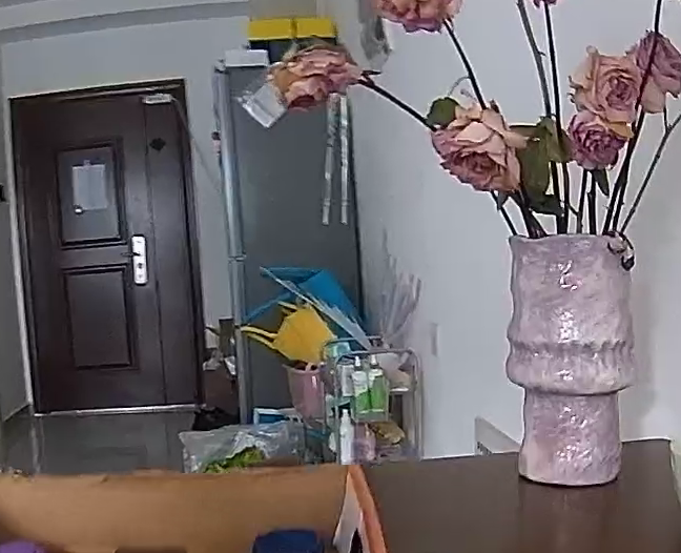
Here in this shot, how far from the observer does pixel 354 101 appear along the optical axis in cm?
308.9

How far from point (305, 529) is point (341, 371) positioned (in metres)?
1.610

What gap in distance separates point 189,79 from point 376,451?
3212 mm

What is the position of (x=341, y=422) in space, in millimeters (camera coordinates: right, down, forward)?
(6, 412, 2219)

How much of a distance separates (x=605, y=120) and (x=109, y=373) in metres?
4.504

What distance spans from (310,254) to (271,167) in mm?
387

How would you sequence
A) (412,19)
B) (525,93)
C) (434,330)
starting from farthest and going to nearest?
(434,330), (525,93), (412,19)

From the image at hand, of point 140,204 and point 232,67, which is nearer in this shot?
point 232,67

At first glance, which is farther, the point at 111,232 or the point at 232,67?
the point at 111,232

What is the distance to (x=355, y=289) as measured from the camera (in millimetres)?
3230

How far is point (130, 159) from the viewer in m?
4.727

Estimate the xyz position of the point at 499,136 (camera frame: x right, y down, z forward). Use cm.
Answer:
(12.1, -10.5, 57.1)

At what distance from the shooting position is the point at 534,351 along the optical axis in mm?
720

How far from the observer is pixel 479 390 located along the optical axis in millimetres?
1697

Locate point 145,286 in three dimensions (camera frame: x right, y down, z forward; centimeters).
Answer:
(-120.2, 5.7, 474.7)

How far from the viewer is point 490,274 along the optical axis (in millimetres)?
1614

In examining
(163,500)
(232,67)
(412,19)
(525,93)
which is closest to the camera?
(163,500)

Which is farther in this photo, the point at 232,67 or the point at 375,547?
the point at 232,67

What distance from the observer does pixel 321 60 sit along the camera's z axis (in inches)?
23.73

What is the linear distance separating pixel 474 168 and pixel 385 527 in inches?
11.67

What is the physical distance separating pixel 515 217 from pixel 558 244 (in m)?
0.785

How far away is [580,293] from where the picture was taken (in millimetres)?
691

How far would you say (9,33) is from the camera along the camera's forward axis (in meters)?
4.391
